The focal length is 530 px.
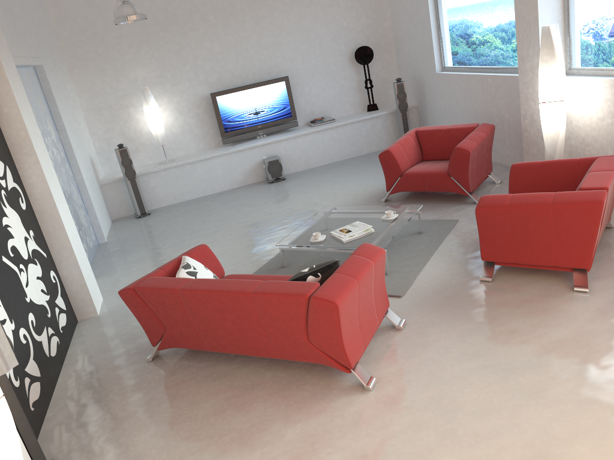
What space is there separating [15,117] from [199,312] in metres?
2.53

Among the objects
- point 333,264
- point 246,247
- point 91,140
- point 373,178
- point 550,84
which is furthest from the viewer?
point 91,140

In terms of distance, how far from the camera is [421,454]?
111 inches

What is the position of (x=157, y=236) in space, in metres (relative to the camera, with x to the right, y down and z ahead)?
(-2.06, 0.09, 7.32)

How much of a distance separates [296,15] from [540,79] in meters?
4.96

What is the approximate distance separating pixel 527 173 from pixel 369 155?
4.60m

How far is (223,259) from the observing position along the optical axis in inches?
238

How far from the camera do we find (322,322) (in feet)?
10.6

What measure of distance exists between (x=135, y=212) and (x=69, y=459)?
5.81 metres

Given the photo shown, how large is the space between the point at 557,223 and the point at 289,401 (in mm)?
2334

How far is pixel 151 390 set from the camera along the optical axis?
3882 mm

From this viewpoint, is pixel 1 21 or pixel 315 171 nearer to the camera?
pixel 1 21

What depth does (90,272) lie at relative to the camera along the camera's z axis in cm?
546

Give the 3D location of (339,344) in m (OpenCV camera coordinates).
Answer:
(0.20, 0.71, 3.29)

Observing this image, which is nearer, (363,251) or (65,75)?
(363,251)

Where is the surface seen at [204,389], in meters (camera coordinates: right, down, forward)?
(-0.72, 1.13, 3.76)

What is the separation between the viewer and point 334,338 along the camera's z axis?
3.28 meters

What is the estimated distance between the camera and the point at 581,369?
3180 mm

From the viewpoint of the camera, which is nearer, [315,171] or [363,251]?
[363,251]

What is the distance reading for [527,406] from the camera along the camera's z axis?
9.80ft

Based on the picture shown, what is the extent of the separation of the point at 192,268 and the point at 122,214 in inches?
200

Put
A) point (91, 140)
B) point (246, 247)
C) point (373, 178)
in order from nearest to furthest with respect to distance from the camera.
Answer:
point (246, 247) < point (373, 178) < point (91, 140)

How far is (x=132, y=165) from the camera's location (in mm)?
8216
